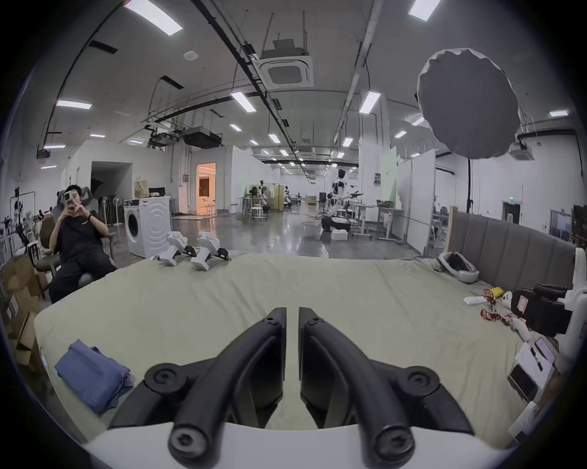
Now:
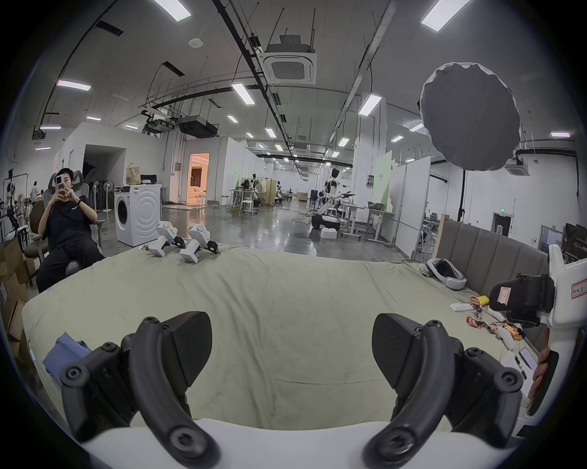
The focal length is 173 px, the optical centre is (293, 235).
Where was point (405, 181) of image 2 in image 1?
[412, 176]
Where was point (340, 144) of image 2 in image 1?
[344, 144]
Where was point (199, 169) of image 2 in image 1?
[206, 179]
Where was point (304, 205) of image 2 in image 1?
[314, 208]
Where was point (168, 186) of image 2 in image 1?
[177, 197]
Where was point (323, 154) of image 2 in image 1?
[328, 156]
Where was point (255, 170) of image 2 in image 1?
[262, 177]
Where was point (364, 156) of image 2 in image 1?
[369, 154]
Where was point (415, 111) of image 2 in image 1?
[415, 104]
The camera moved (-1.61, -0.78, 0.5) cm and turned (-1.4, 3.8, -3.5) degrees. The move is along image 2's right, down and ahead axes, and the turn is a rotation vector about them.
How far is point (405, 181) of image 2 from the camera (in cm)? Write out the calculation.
Same point in image 1: (412, 176)
Lens distortion: too large to triangulate
Estimated depth ≈ 296.2 cm
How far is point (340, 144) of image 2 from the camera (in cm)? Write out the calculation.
Same point in image 1: (344, 144)
Lens distortion: too large to triangulate
Estimated depth ≈ 667.9 cm
